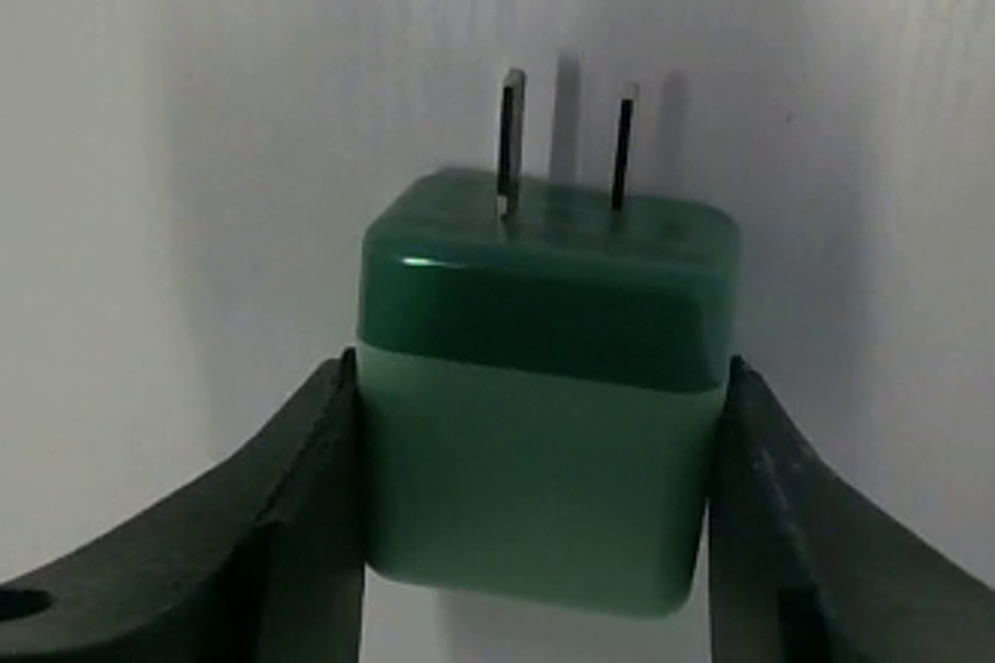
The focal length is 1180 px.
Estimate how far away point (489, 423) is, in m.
0.125
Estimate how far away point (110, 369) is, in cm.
16.4
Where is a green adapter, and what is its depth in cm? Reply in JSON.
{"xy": [541, 320], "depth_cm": 12.1}
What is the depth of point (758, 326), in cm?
15.0
